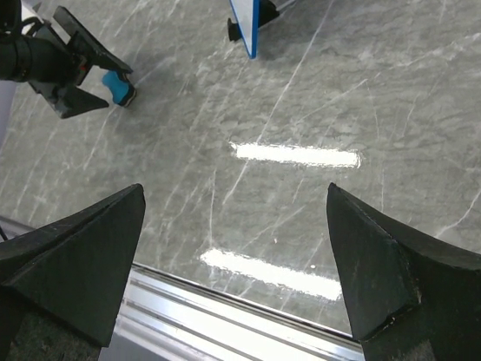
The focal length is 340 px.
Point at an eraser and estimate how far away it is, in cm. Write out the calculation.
Location: (118, 88)
Opposite edges: (111, 93), (128, 80)
Apparent size = √((128 − 111)² + (93 − 80)²) = 21 px
True size ≈ 3.6 cm
Depth = focal length × true size ÷ apparent size = 340 × 3.6 ÷ 21 = 58.3 cm
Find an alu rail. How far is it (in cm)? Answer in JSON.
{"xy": [221, 309], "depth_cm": 40.5}
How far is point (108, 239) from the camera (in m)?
0.112
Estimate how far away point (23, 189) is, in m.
0.669
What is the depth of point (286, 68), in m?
0.427
